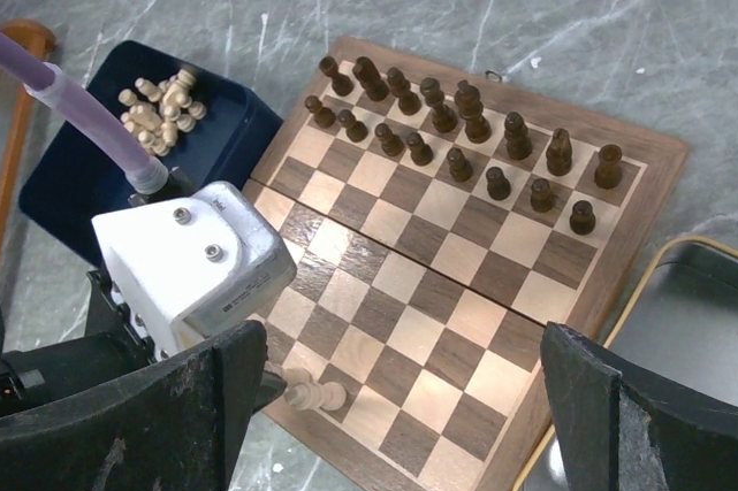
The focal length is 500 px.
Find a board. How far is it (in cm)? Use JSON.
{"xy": [441, 270], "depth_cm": 33.4}
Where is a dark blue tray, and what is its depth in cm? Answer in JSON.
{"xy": [77, 189], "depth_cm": 46.7}
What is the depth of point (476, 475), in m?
0.29
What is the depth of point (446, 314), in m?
0.33
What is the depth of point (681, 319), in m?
0.30
